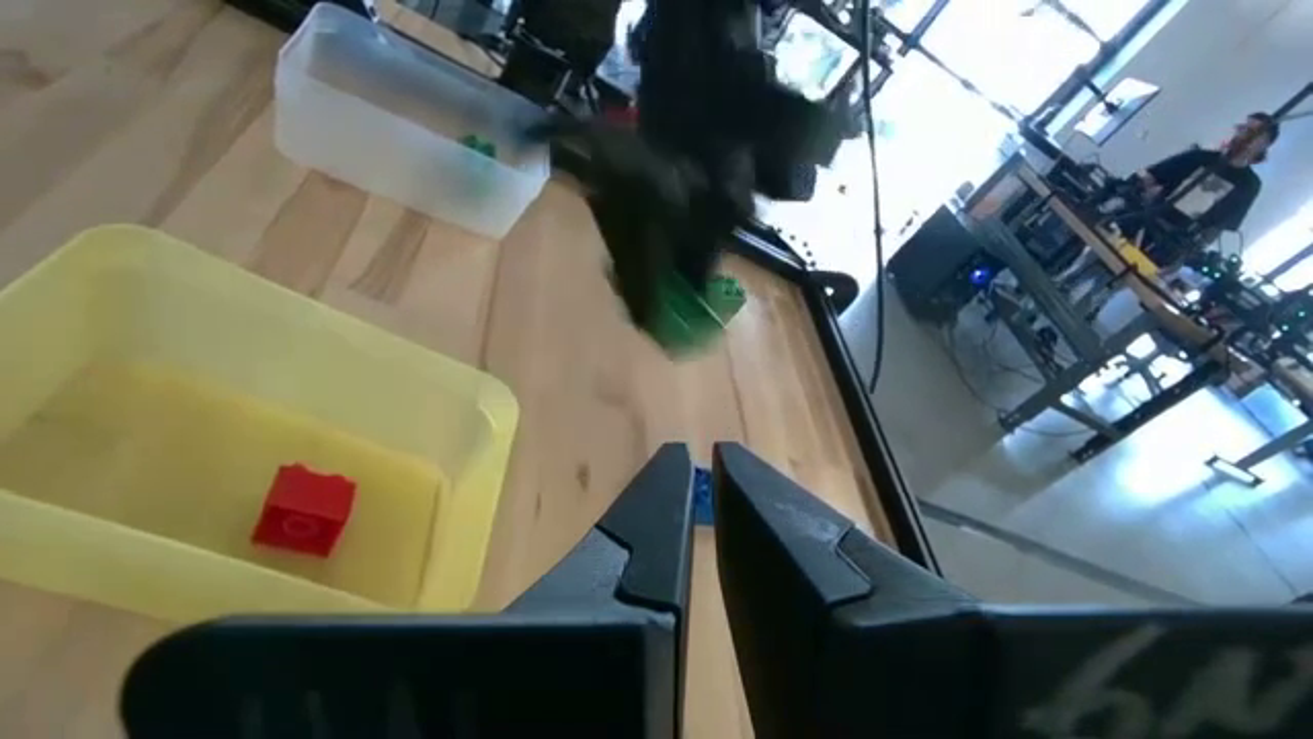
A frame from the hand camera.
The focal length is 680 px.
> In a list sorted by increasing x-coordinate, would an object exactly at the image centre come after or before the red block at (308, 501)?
after
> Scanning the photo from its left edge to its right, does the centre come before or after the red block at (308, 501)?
after
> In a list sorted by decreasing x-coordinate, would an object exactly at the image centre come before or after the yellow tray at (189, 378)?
before
